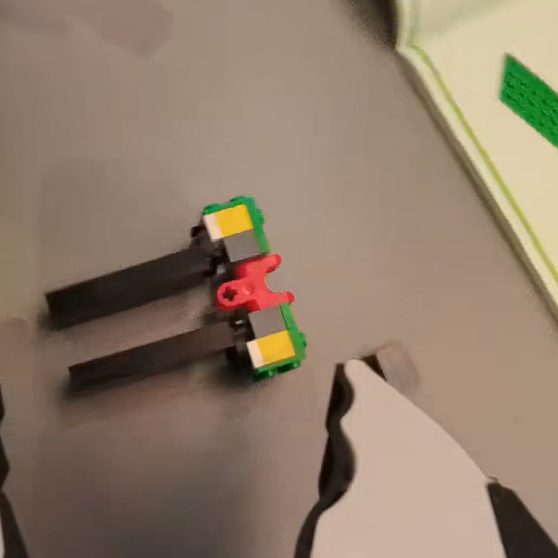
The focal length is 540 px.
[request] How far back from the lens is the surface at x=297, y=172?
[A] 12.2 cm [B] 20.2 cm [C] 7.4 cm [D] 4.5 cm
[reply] B
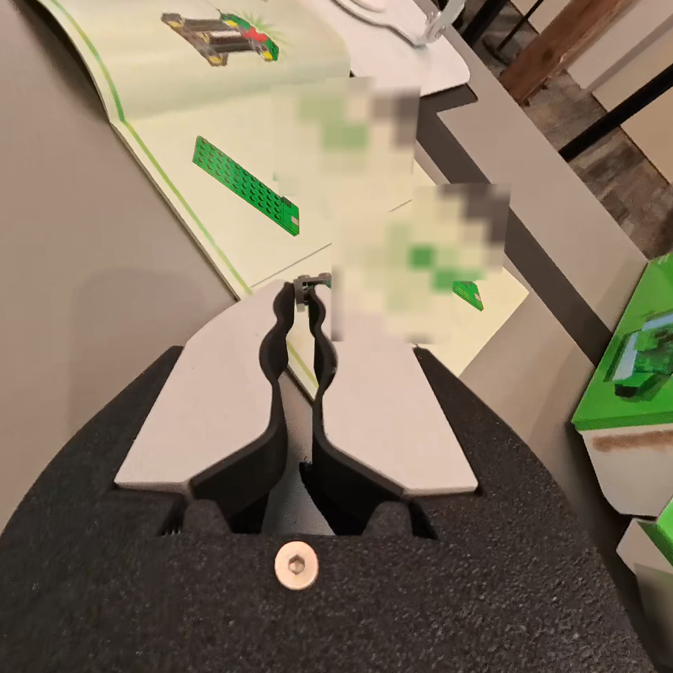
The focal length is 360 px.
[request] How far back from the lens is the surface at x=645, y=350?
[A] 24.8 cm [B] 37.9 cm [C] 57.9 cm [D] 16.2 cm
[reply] A
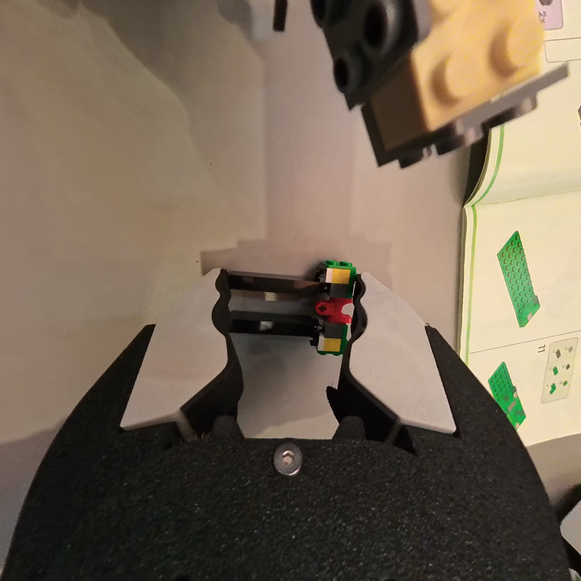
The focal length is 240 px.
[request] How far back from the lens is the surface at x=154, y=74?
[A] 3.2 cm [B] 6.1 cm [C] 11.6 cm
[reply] C
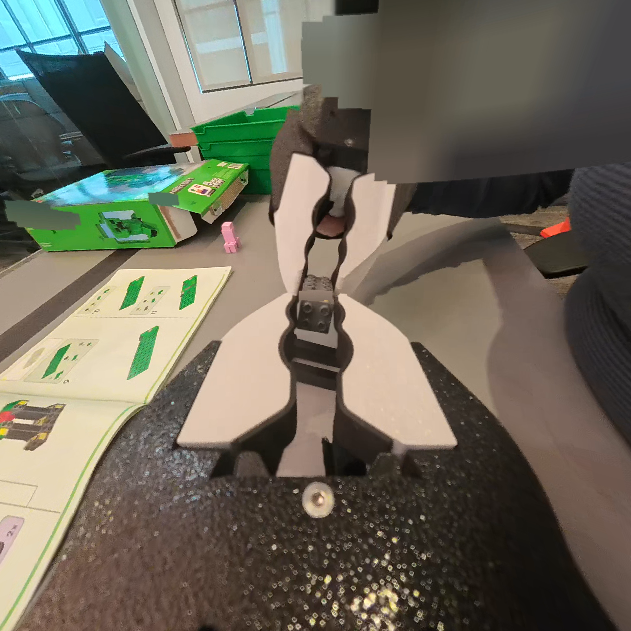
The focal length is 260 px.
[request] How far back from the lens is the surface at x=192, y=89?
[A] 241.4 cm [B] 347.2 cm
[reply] B
